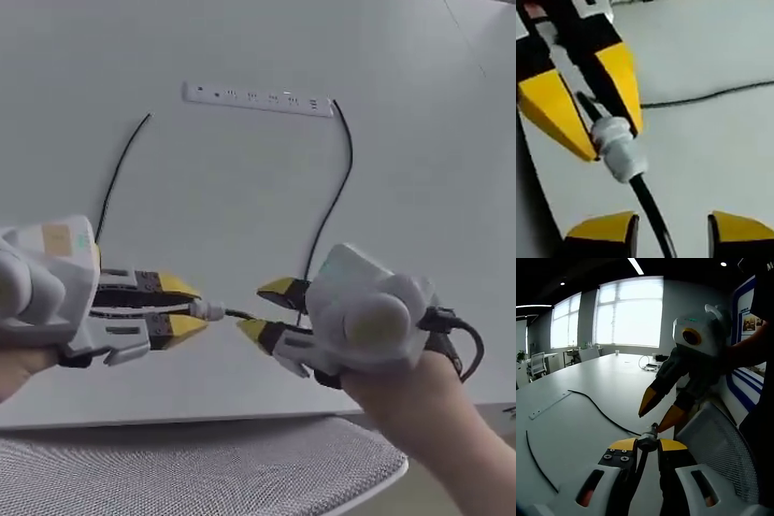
(1) Along the viewing direction, how far away is the gland at pixel (614, 145) (metres)? A rough figure will do. Digits only.
Solution: 0.12
(2) Which is the more distant of the spot at (704, 205) and the spot at (646, 62)?
Solution: spot at (646, 62)
(3) Need depth of the spot at (668, 137) from the camera. Answer in metres. A rough figure will do. Digits only.
Solution: 0.37
(4) Give me the depth of the spot at (717, 187). Answer in metres. A rough figure will do. Digits only.
Solution: 0.32
